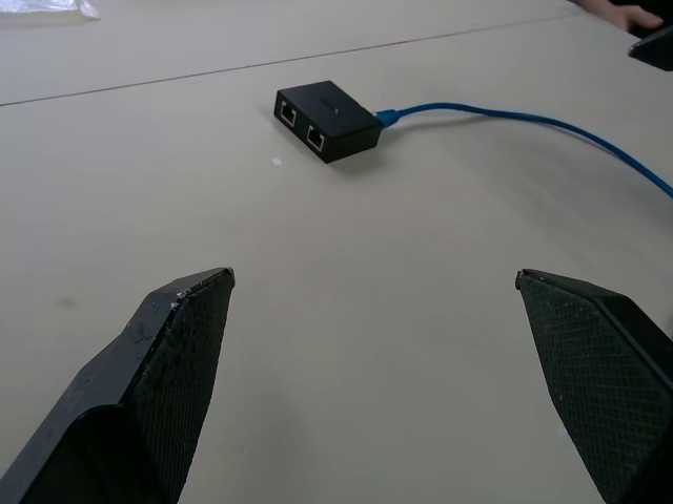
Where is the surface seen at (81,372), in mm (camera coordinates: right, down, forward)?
(-38, 18, 61)

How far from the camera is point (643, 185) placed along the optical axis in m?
0.298

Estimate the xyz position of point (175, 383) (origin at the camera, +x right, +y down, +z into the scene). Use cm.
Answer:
(-2.6, 2.1, 6.6)

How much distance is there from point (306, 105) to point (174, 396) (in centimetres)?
19.3

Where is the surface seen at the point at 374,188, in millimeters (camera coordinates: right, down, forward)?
(20, -35, 220)

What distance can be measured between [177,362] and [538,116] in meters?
0.335

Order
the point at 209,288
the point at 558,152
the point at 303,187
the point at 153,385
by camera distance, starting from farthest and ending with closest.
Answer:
the point at 558,152 → the point at 303,187 → the point at 209,288 → the point at 153,385

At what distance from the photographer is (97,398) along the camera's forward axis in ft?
0.183

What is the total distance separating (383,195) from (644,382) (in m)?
0.166

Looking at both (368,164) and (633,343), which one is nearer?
(633,343)

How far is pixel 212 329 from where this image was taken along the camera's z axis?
8.4 centimetres

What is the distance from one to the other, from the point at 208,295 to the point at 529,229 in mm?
199

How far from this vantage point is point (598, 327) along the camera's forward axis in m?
0.070

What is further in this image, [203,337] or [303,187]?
[303,187]

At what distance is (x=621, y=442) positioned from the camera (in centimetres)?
6.3

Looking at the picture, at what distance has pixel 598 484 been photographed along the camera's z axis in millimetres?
68

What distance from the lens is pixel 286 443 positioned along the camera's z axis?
10.1 centimetres

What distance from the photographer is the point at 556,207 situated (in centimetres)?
25.1

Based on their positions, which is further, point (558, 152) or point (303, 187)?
point (558, 152)

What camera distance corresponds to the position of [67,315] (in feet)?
0.420

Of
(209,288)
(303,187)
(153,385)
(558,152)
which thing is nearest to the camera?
(153,385)

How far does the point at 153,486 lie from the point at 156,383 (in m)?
0.016

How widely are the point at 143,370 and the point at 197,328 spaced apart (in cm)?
1.7
